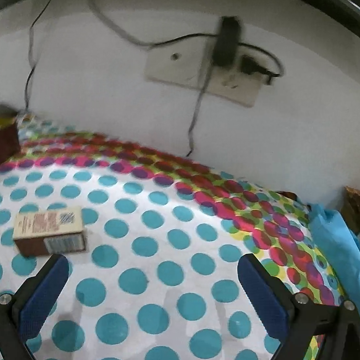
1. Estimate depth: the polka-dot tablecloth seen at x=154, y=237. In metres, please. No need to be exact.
approximately 0.19 m
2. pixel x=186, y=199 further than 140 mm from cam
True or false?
true
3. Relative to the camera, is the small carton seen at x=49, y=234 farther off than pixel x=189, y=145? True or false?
false
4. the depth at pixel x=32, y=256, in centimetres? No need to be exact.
approximately 13 cm
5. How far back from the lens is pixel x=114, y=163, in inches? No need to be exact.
approximately 11 in
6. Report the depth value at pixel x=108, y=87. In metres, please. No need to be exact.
approximately 0.31 m
